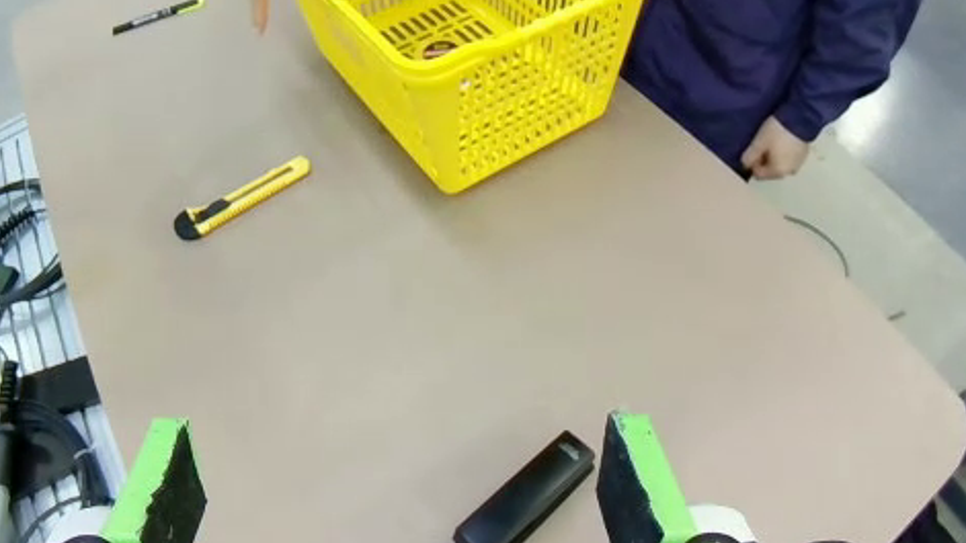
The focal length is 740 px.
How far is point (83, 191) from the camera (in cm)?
76.0
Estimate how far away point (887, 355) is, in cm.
51.2
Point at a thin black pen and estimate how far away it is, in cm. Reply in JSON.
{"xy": [158, 13], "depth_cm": 96.1}
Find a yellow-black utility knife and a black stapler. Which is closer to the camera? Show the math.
Yellow-black utility knife: at (240, 199), depth ≈ 70.5 cm
Black stapler: at (524, 507), depth ≈ 45.4 cm
Compare the depths: 45.4 < 70.5
Answer: black stapler
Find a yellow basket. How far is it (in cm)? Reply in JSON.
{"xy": [476, 9], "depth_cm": 84.3}
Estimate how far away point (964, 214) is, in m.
1.591
